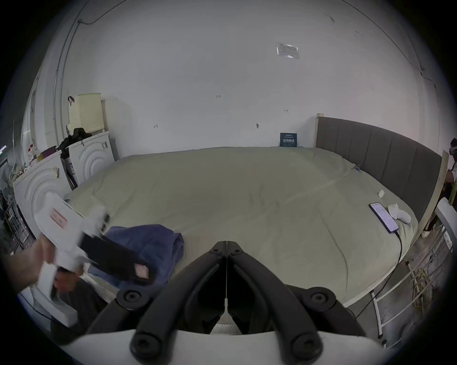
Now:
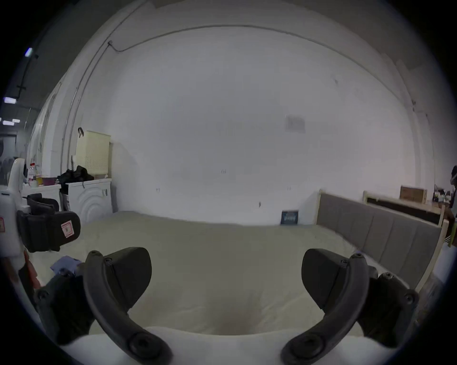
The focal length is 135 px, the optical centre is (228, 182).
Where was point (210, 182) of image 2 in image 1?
[205, 107]
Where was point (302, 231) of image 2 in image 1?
[301, 151]
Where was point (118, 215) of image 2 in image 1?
[120, 160]
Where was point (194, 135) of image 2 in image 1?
[185, 68]
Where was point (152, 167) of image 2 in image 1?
[147, 106]
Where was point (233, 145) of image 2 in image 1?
[225, 71]
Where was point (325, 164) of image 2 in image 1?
[321, 90]
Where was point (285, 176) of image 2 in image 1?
[280, 98]
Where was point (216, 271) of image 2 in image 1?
[215, 174]
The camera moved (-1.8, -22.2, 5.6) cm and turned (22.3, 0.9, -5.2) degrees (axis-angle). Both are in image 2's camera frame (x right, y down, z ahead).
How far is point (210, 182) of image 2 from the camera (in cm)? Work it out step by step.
Same point in image 1: (205, 107)
Lens distortion: too large to triangulate
Depth ≈ 120.6 cm
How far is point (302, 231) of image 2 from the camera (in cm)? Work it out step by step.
Same point in image 1: (301, 151)
Lens distortion: too large to triangulate
Depth ≈ 103.0 cm
